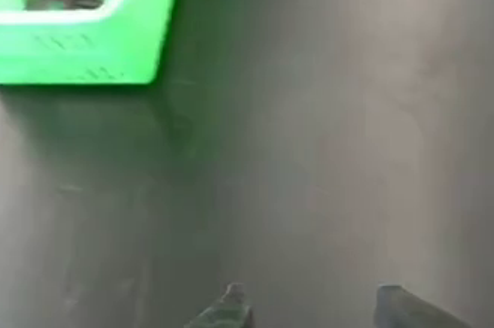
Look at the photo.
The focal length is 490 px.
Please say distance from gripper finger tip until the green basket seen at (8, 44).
0.158 meters.
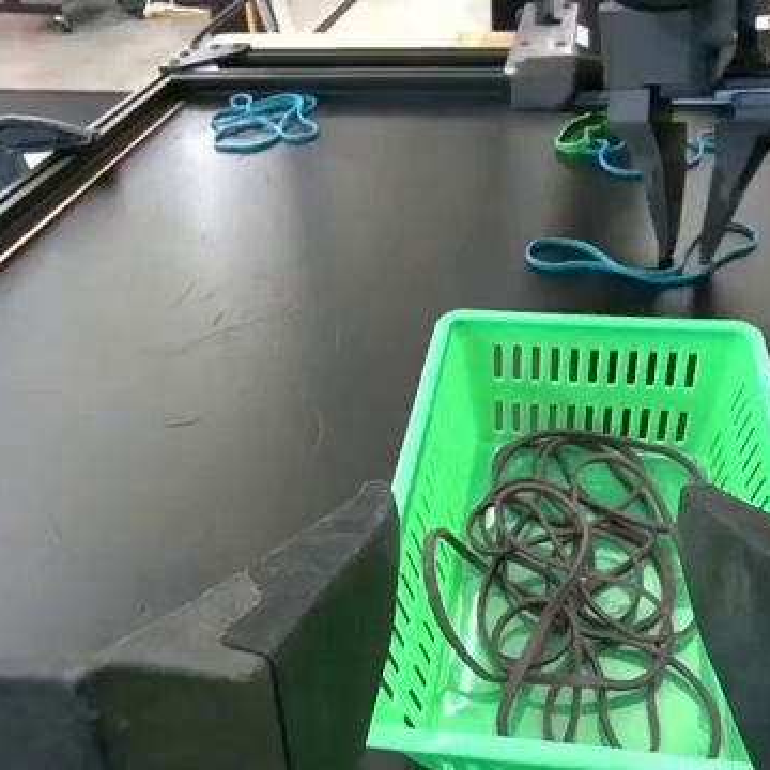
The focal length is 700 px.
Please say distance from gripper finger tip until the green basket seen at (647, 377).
0.159 meters.
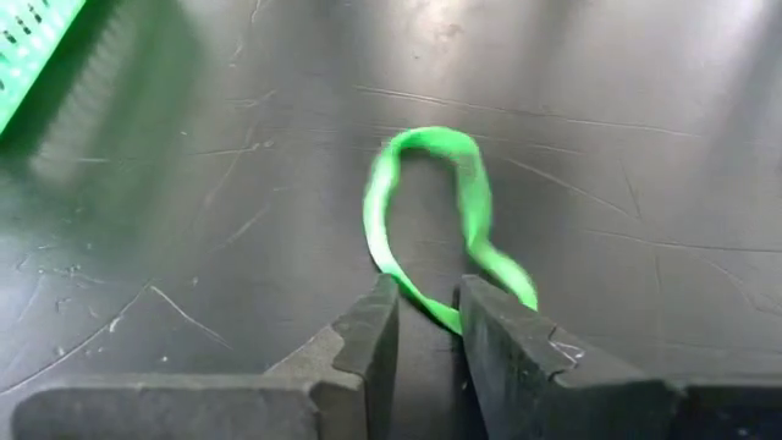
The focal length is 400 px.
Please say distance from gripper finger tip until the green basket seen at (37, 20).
0.155 meters.
